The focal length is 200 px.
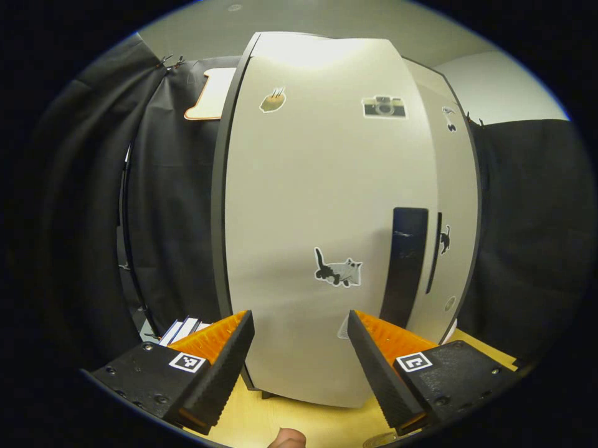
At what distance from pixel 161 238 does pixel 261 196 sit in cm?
52.3

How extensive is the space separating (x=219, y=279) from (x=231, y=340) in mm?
162

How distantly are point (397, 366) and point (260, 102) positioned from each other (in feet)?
1.091

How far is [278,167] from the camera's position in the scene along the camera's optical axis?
230 mm

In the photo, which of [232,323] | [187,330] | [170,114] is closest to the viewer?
[232,323]

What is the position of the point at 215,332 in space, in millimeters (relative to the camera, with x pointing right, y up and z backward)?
(-54, -78, -102)

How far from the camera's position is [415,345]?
79 millimetres

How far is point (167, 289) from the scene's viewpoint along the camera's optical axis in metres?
0.553

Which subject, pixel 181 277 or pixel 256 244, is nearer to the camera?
pixel 256 244

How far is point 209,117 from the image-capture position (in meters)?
0.525

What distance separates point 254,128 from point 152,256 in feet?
1.910

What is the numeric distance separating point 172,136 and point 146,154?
112 mm

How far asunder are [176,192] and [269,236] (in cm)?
49.7

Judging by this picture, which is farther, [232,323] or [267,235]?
[267,235]

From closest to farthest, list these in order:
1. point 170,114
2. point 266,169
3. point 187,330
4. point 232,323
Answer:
point 232,323 → point 266,169 → point 187,330 → point 170,114

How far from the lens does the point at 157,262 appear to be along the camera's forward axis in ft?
1.755

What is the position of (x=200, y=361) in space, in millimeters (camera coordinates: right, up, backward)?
(-46, -71, -62)

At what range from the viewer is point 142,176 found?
491mm

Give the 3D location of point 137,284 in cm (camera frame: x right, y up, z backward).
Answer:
(-56.5, -23.2, -49.4)

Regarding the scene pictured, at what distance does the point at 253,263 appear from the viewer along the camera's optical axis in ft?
0.781

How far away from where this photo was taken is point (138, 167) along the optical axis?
1.565ft

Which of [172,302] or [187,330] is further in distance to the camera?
[172,302]

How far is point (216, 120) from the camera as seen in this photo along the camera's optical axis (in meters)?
0.541
